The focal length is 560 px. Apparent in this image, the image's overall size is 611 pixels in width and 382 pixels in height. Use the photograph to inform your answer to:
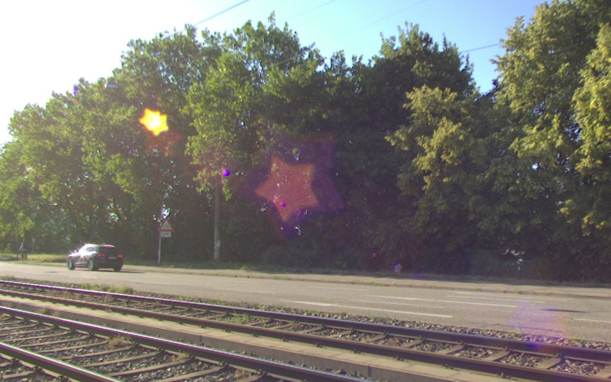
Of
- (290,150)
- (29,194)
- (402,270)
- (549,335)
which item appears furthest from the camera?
(29,194)

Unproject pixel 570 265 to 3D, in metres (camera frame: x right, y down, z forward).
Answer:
(10.59, 2.88, 21.56)

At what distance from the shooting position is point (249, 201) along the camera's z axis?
133 ft

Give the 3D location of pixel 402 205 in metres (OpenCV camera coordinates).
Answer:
(4.85, 0.72, 27.64)

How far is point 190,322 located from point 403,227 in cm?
1630

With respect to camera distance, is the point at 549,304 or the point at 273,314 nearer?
the point at 273,314

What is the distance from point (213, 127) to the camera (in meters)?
32.9

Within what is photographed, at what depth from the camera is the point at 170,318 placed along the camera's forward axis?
11529 millimetres

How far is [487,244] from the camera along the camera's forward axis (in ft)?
76.7

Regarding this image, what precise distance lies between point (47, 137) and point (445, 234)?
143ft

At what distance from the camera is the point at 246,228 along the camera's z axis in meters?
36.5

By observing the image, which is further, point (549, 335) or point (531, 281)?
point (531, 281)

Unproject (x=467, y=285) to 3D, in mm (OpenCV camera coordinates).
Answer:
(6612, 3761, 22272)

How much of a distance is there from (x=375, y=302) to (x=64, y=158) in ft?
135

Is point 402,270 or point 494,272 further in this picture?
point 402,270

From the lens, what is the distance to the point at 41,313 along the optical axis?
1144 centimetres

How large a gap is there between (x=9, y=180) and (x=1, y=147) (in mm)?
5507

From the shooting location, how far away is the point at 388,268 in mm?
27561

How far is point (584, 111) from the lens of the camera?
786 inches

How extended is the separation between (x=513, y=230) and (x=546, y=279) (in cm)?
244

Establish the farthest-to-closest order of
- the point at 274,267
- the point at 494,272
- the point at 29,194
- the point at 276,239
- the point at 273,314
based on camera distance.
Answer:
the point at 29,194 > the point at 276,239 > the point at 274,267 > the point at 494,272 > the point at 273,314

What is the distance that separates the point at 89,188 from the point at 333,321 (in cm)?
4417

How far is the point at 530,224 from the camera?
2201cm
